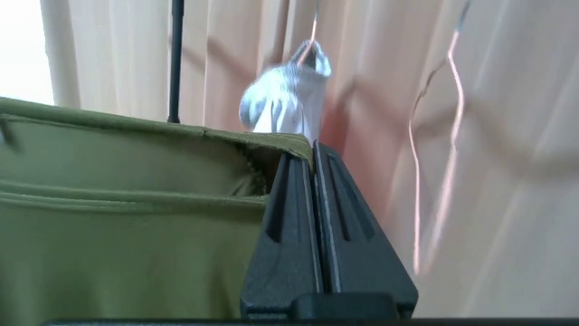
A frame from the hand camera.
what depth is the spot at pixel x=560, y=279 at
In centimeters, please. 40.0 cm
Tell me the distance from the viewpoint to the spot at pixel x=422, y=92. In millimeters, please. 434 mm
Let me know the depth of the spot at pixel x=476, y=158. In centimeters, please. 42.5 cm
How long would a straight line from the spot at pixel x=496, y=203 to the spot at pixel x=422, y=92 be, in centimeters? 19.3 cm
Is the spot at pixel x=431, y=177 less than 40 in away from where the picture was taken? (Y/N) Y
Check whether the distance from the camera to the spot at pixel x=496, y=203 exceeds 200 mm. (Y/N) Y
